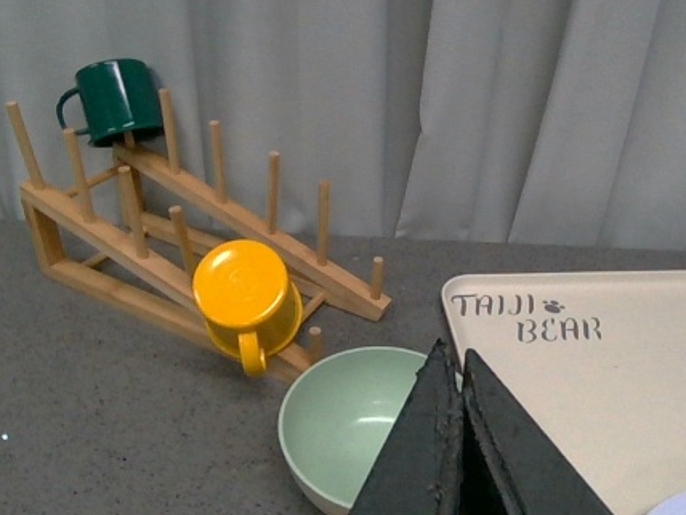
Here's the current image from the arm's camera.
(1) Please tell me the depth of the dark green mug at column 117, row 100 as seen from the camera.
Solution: 0.614 metres
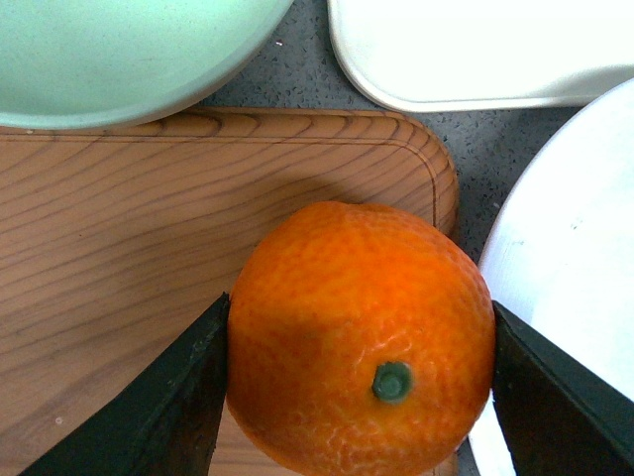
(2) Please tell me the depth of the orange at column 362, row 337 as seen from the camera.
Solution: 0.077 metres
